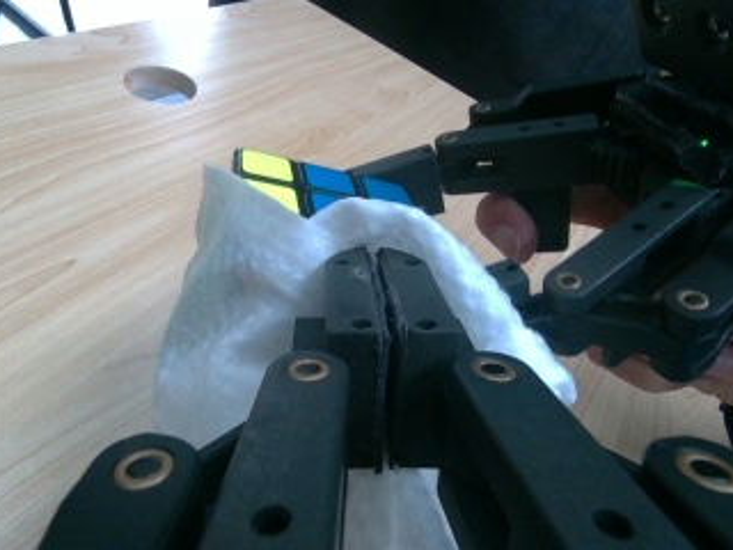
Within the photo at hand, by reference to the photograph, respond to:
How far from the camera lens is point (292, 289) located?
0.096 meters

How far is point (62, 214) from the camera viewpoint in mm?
241

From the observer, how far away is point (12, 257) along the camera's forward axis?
0.216 meters

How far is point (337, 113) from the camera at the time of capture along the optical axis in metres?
0.392

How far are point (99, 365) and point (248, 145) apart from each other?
0.597ft

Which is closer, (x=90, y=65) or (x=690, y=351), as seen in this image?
(x=690, y=351)

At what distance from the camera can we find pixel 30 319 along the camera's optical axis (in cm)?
20.0

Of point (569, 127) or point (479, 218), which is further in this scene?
point (479, 218)

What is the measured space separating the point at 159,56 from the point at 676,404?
417mm

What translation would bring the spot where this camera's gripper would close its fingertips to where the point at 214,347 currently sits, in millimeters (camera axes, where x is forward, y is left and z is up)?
(-14, 31, -7)

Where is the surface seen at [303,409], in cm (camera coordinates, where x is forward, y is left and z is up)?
(6.2, 0.8, -1.7)

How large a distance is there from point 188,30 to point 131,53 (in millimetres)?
68

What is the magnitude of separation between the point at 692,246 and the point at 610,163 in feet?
0.128

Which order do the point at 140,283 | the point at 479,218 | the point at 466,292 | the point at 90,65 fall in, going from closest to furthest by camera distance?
the point at 466,292 → the point at 479,218 → the point at 140,283 → the point at 90,65

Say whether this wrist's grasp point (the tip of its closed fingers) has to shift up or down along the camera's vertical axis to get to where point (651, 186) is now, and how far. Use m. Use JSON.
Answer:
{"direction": "up", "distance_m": 0.031}

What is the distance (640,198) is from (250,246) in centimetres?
11.3

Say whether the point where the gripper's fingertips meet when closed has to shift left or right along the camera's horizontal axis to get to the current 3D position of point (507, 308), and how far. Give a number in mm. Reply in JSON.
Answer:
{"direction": "right", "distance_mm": 27}

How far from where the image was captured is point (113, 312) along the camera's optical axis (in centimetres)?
21.5

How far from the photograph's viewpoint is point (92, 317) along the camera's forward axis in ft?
0.692

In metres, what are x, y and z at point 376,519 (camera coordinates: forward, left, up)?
(0.084, -0.002, -0.041)

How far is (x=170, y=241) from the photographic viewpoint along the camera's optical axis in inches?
9.96

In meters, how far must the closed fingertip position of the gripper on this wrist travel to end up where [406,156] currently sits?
0.069

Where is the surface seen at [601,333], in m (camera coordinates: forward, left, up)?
(0.112, -0.050, -0.013)

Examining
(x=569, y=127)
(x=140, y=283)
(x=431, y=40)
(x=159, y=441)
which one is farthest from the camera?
(x=431, y=40)

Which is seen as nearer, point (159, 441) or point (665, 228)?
point (159, 441)

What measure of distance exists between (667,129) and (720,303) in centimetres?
5.5

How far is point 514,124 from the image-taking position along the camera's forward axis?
0.546 feet
